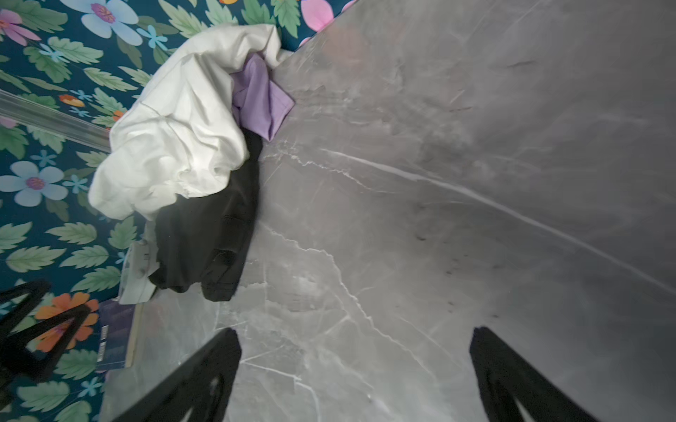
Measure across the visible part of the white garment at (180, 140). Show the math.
Actual size ≈ 36.7 cm
Endpoints: (119, 219), (272, 25)
Apparent size = √((272 - 119)² + (219 - 25)²) = 247 px
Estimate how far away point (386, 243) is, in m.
0.19
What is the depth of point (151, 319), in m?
0.41
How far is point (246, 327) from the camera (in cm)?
26.4
